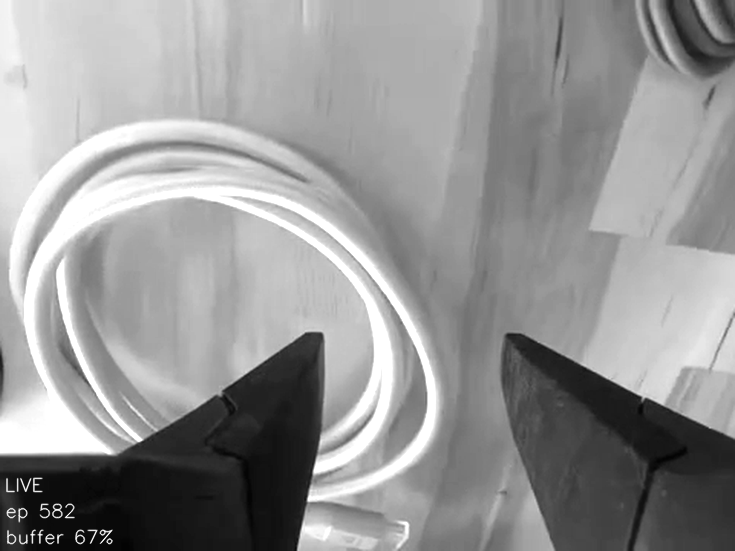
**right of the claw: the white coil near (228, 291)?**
Nope

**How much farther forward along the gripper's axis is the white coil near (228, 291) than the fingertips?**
6.7 cm

